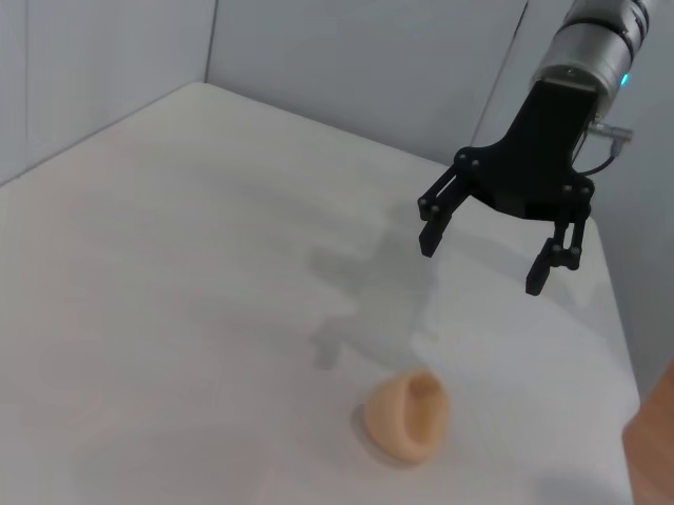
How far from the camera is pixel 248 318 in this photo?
0.506 meters

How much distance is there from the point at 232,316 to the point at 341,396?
0.109 metres

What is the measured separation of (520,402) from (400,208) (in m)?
0.286

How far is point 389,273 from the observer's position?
0.613m

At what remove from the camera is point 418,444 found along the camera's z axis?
0.424m

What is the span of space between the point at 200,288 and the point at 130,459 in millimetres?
171

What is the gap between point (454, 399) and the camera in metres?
0.491

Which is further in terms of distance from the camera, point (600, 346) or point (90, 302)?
point (600, 346)

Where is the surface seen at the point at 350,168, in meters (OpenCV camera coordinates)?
(0.025, -0.106, 0.782)

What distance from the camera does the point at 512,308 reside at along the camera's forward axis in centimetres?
61.6

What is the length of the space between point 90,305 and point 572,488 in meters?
0.366

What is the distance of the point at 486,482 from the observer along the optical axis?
432mm

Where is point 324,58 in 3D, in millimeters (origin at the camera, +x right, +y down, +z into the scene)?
(-7, -260, 847)

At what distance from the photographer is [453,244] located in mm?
691

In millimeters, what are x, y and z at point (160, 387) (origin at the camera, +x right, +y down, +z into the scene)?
(-112, 88, 427)

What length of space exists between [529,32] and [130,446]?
0.656 metres

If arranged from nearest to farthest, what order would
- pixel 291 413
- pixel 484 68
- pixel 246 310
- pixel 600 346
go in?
pixel 291 413, pixel 246 310, pixel 600 346, pixel 484 68

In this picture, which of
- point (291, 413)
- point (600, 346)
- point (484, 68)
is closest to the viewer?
point (291, 413)

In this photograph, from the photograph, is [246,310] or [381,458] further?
[246,310]

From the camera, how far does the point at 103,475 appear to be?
0.365 metres

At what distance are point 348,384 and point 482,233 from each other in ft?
1.074

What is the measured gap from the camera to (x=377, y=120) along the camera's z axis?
34.27 inches

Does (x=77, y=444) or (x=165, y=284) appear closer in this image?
(x=77, y=444)
